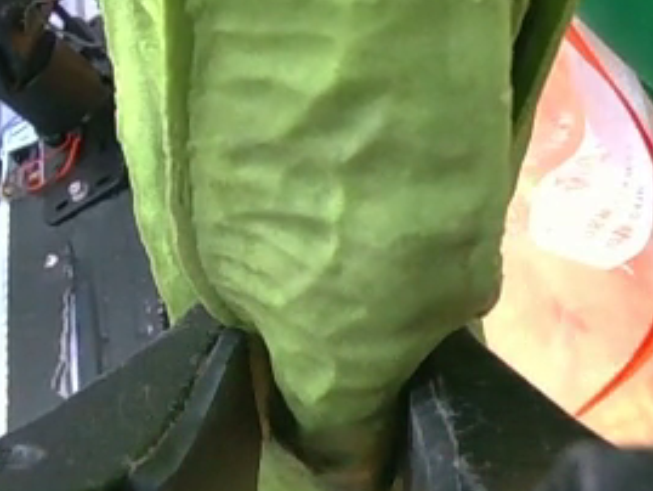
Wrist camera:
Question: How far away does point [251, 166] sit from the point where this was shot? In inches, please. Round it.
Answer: about 4 in

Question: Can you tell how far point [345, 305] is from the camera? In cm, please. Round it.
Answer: about 10 cm

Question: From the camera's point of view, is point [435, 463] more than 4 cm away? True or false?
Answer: true

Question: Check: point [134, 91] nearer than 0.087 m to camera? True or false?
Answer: false

